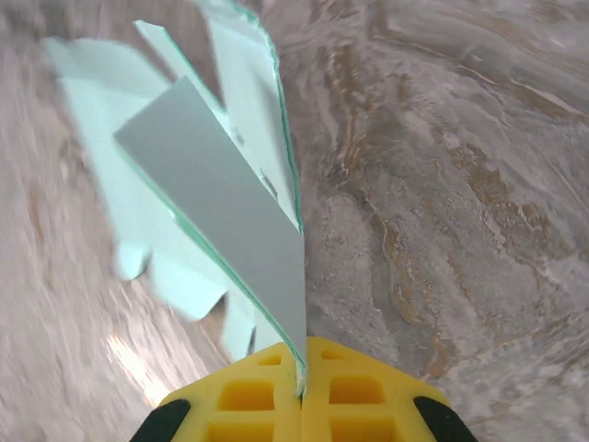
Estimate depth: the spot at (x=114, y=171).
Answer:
36.0 centimetres
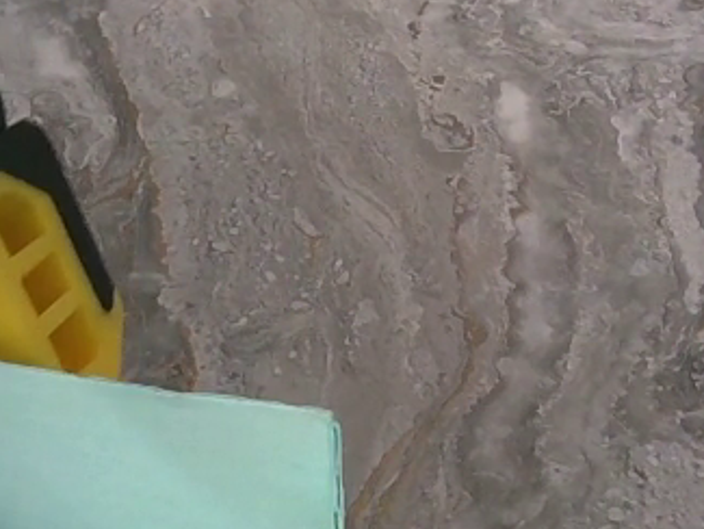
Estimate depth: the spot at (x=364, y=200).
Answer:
29.4 centimetres
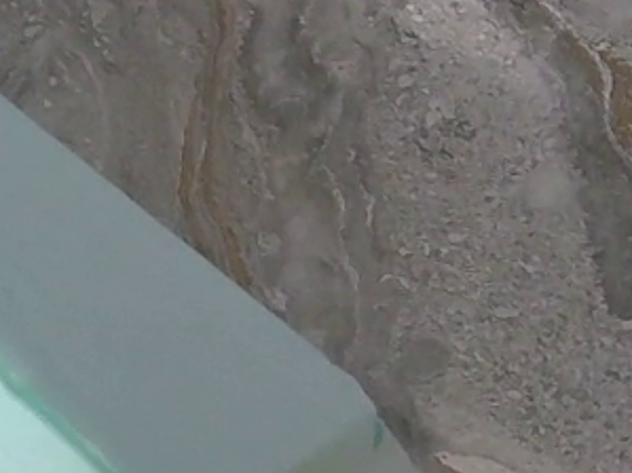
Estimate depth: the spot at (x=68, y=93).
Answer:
23.6 centimetres
